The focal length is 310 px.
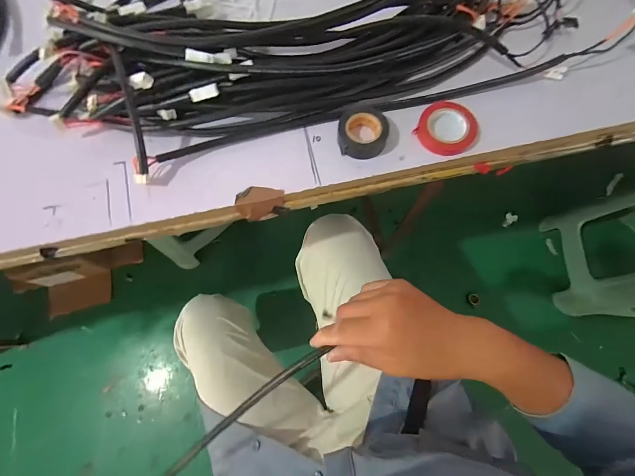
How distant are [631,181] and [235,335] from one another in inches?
55.98

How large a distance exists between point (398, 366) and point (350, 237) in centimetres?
27.5

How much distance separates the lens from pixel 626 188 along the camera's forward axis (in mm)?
1106

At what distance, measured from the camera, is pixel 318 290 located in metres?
0.546

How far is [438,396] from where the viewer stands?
42.1 centimetres

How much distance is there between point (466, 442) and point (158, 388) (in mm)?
943

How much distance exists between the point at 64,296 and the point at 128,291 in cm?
23.0

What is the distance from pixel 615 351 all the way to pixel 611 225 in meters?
0.514

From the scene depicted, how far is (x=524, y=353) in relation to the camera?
0.261m

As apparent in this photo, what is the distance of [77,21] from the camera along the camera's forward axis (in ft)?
0.959

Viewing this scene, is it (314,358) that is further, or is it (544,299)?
(544,299)

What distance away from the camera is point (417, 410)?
1.305ft

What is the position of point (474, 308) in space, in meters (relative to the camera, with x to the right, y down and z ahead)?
(0.506, 0.230, 0.991)

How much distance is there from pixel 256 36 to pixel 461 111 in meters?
0.238

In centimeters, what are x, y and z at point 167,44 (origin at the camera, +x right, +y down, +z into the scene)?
(-15.6, -20.1, 31.8)

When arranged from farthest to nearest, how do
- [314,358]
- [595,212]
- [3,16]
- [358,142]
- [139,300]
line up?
[139,300] > [595,212] > [3,16] > [358,142] > [314,358]

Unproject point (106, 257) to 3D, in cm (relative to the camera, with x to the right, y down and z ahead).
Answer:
(-72.7, 6.7, 105.6)

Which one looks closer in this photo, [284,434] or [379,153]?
[379,153]

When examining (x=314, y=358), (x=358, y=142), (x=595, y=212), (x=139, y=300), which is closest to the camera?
(x=314, y=358)

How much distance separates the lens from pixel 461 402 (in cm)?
41.8

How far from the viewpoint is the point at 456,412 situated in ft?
1.334

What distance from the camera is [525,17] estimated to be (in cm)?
37.8

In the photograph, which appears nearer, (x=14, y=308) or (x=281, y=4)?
(x=281, y=4)
